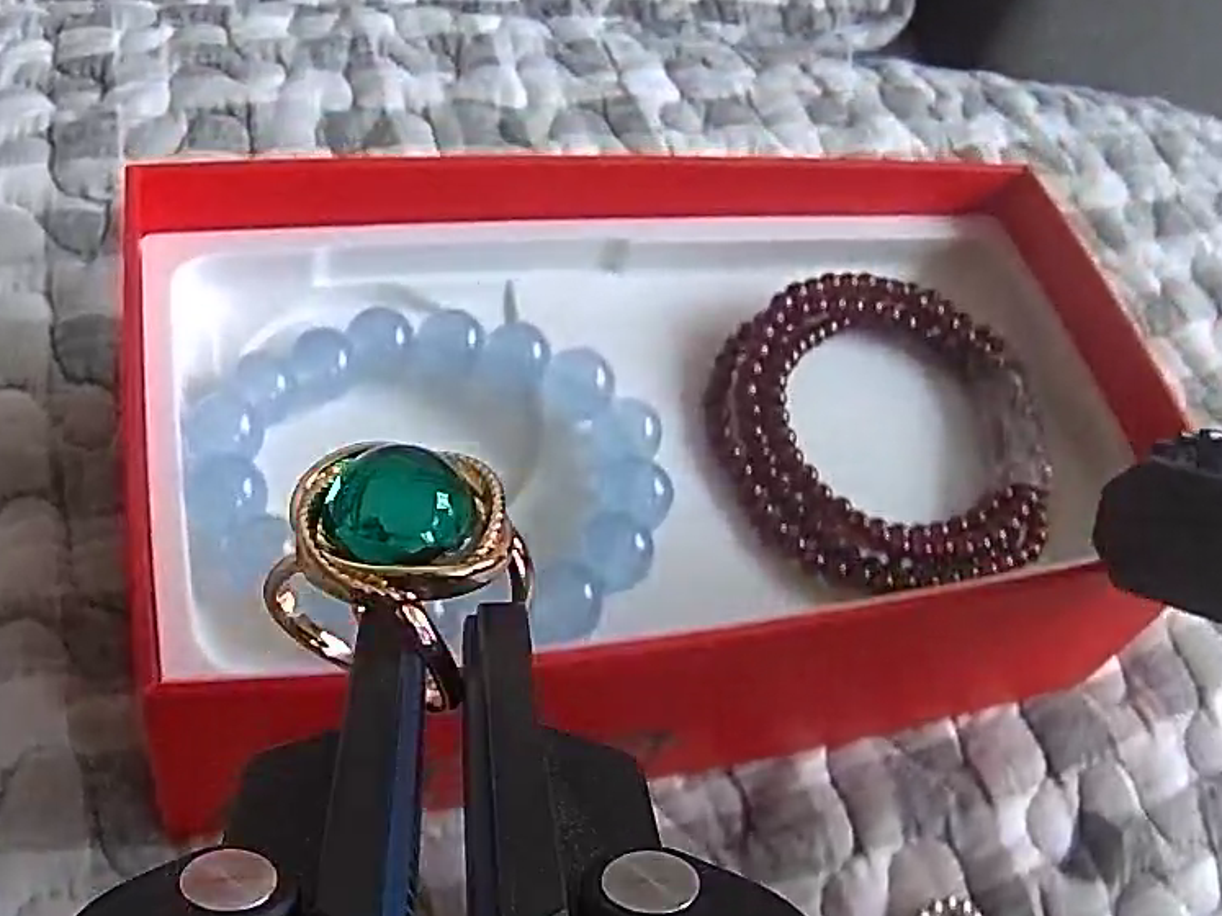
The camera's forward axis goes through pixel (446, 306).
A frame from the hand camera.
(1) Tell me the coordinates of the green stone in the camera's frame of reference, where the axes are x right, y up, z backward, in cm.
Solution: (-0.7, -2.0, -12.5)
